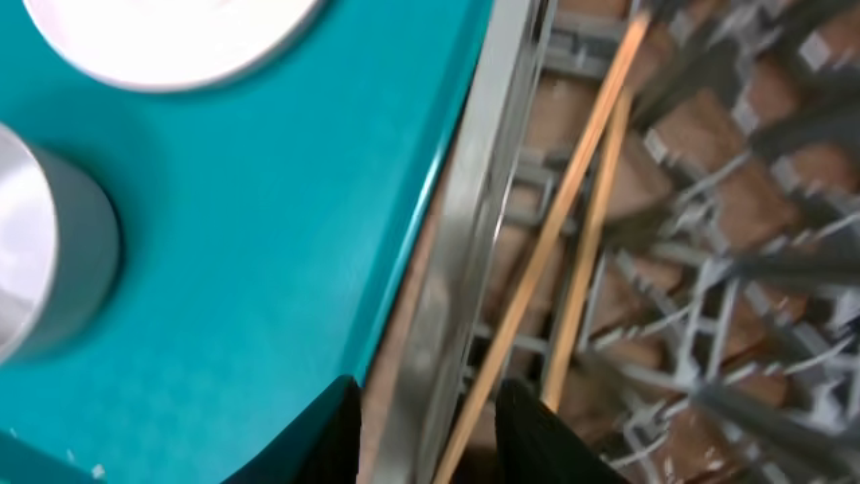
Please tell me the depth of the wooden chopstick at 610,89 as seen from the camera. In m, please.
0.19 metres

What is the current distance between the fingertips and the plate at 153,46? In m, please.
0.24 metres

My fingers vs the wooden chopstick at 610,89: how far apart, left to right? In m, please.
right by 0.08 metres

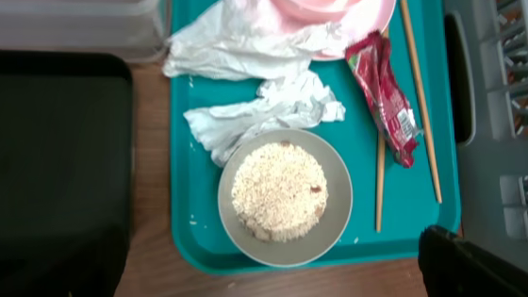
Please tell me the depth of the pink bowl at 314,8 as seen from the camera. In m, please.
0.29 metres

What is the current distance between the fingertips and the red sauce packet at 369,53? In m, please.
0.26 metres

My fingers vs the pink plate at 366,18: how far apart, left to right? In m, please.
right by 0.10 metres

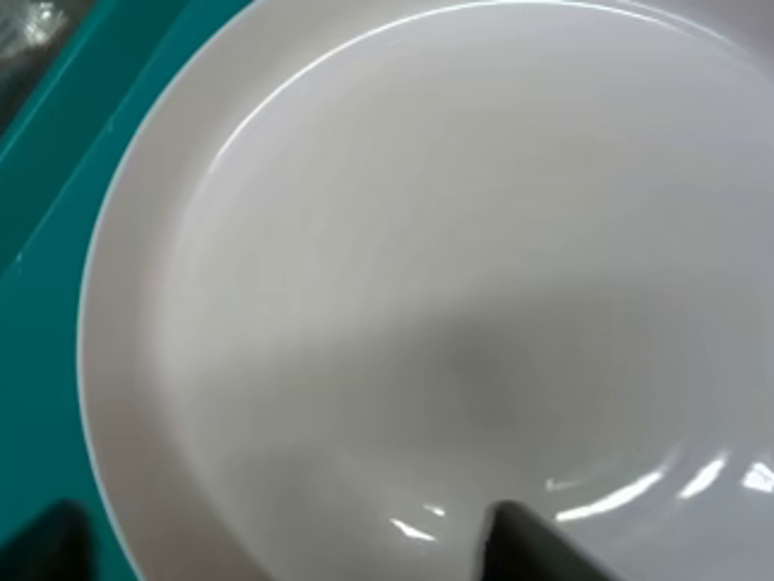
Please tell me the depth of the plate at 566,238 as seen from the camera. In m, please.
0.18 metres

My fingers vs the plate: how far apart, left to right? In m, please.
right by 0.06 metres

